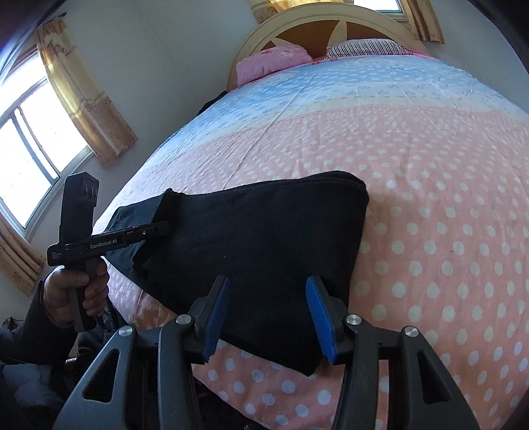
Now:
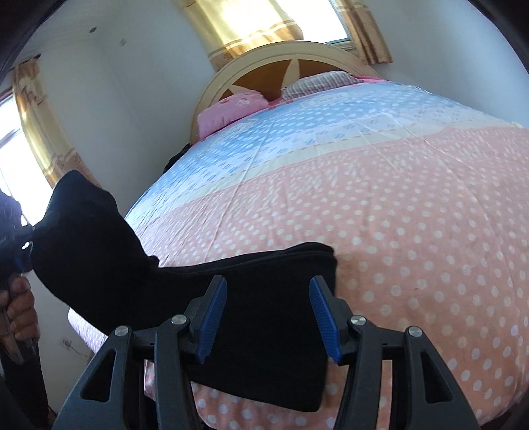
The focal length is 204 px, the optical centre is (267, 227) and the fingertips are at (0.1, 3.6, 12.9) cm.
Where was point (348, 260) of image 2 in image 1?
[379, 202]
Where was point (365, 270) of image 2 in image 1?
[398, 216]
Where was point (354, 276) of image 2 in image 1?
[384, 220]
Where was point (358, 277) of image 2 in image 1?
[388, 222]
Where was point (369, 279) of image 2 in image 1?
[401, 227]
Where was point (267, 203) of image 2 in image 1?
[297, 140]
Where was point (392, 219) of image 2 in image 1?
[432, 172]
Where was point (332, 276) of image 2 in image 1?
[361, 213]
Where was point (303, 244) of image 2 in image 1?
[332, 172]
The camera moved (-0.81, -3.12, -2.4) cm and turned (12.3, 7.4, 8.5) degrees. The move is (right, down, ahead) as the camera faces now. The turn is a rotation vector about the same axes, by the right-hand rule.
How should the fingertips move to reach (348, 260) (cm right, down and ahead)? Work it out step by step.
Match in image 1: (379, 202)
Lens distortion: too large to triangulate
Estimated depth ≈ 18.4 cm
Right of the camera ≈ 7.8 cm
Down from the camera ≈ 3.1 cm
Offset = (right, down, depth) - fingertips = (7.8, 3.1, 18.4) - (0.1, 3.6, 12.9) = (7.7, -0.5, 5.5) cm
If I closed now, would that point be between the fingertips? no
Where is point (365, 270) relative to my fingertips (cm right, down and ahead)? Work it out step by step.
Match in image 1: (398, 216)
Lens distortion: too large to triangulate
Estimated depth ≈ 16.8 cm
Right of the camera ≈ 9.0 cm
Down from the camera ≈ 3.9 cm
Offset = (right, down, depth) - fingertips = (9.0, 3.9, 16.8) - (0.1, 3.6, 12.9) = (8.9, 0.3, 3.9) cm
If I closed now, would that point be between the fingertips? no
